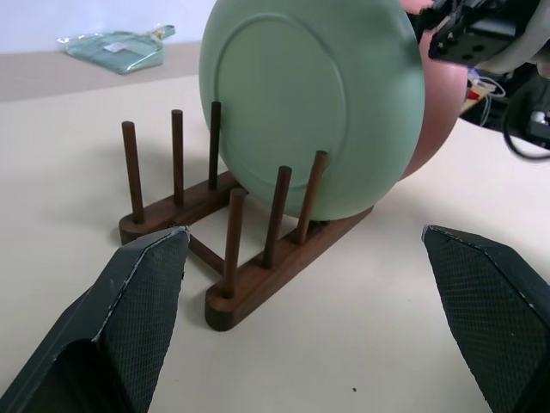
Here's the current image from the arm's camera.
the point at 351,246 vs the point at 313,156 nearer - the point at 313,156
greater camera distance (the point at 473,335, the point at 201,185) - the point at 201,185
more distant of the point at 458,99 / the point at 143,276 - the point at 458,99
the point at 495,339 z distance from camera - 7.0 cm
